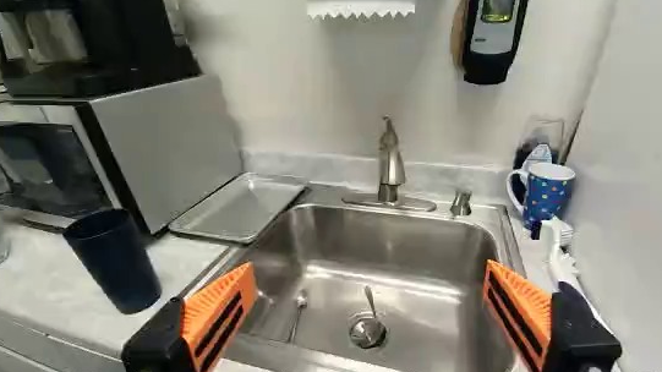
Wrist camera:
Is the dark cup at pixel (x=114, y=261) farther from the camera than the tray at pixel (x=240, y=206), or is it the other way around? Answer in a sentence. As for the dark cup at pixel (x=114, y=261) and the tray at pixel (x=240, y=206), the farther away is the tray.
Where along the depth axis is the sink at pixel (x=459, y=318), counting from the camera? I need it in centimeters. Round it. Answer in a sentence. Seen from the camera, the sink at pixel (x=459, y=318) lies at a depth of 71 cm.
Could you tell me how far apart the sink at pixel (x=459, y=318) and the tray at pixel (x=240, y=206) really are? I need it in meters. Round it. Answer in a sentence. The vector from the sink at pixel (x=459, y=318) to the tray at pixel (x=240, y=206) has a length of 0.65 m.
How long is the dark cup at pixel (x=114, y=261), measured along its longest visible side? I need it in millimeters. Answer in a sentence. The span of the dark cup at pixel (x=114, y=261) along its longest direction is 183 mm.
